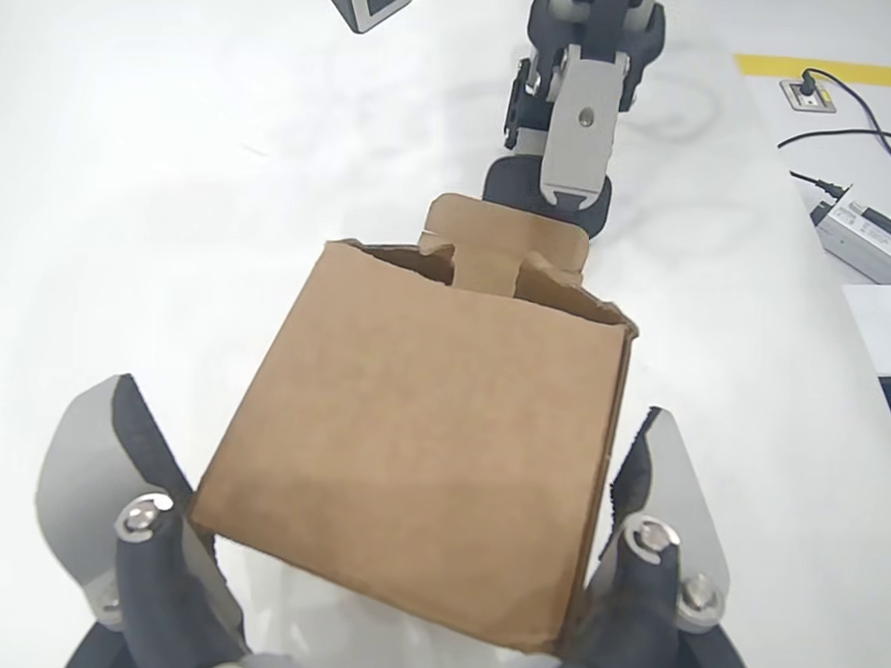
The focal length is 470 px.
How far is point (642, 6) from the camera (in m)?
0.15
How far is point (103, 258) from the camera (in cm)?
23.3
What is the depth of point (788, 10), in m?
1.33
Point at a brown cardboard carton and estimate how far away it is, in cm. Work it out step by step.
Pixel: (418, 438)
Endpoints: (278, 333), (606, 465)
Span in the image = sqrt((606 - 278)^2 + (465 - 333)^2) = 354 px
Actual span: about 8.2 cm
Depth = focal length * actual span / span in the image = 470 * 8.2 / 354 = 10.9 cm
